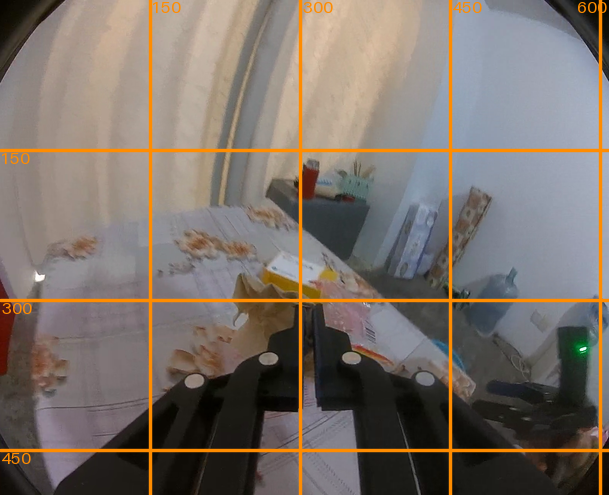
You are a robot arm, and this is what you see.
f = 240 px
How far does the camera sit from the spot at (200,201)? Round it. roughly 1.0 m
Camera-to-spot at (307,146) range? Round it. roughly 1.3 m
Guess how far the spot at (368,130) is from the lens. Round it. roughly 1.4 m
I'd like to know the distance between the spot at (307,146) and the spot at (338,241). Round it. roughly 0.6 m
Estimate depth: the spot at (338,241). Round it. roughly 1.4 m
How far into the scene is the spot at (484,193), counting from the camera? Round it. roughly 1.2 m
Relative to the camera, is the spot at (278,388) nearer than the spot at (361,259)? yes
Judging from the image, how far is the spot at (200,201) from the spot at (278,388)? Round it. roughly 1.1 m
